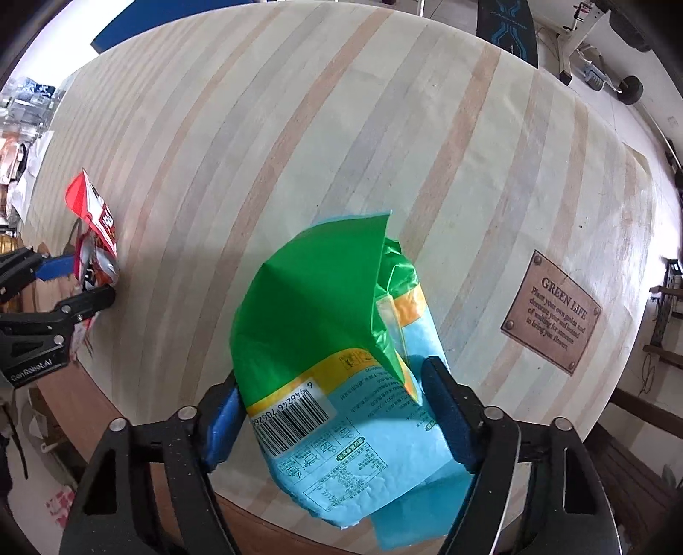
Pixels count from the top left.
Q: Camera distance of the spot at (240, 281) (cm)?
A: 19.6 centimeters
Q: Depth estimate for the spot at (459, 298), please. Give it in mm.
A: 178 millimeters
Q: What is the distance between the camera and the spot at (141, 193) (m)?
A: 0.201 meters
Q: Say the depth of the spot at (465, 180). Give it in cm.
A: 16.8 centimeters
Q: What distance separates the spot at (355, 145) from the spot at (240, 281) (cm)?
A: 13.6 centimeters
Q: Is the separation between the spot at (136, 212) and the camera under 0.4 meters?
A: yes
